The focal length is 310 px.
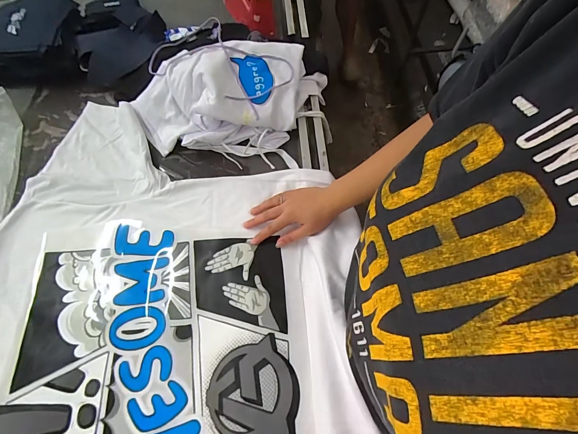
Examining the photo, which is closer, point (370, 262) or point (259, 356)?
point (370, 262)

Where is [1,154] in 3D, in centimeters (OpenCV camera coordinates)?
(-56.6, -12.3, 61.8)

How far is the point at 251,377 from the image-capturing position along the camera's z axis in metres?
0.475

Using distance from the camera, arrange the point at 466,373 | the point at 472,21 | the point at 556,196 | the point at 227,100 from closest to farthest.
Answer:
the point at 556,196 → the point at 466,373 → the point at 227,100 → the point at 472,21

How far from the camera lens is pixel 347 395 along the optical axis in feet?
1.473

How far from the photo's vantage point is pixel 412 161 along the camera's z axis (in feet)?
0.839

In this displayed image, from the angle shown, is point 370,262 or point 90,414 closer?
point 370,262

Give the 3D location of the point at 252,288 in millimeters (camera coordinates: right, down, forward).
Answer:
(-62, 120, 525)

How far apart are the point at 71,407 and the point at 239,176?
0.450 m

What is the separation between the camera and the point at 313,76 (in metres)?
0.707

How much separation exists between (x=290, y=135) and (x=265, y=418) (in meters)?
0.515

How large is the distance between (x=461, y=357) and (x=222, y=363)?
382mm

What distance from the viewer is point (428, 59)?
2058 mm

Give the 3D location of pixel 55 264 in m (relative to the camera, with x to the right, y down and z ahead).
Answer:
(-0.404, 0.082, 0.542)

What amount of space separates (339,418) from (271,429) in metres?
0.098

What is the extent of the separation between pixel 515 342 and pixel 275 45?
641 mm

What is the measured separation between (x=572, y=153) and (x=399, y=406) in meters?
0.198

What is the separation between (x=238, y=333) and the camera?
50.0 centimetres

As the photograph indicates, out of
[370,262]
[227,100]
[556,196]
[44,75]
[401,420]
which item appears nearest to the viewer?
[556,196]

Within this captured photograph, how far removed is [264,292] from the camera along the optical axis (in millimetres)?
523

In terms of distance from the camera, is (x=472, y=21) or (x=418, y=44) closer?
(x=472, y=21)

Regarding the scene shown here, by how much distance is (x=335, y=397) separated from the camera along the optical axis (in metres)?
0.452

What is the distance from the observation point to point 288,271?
53.8 cm
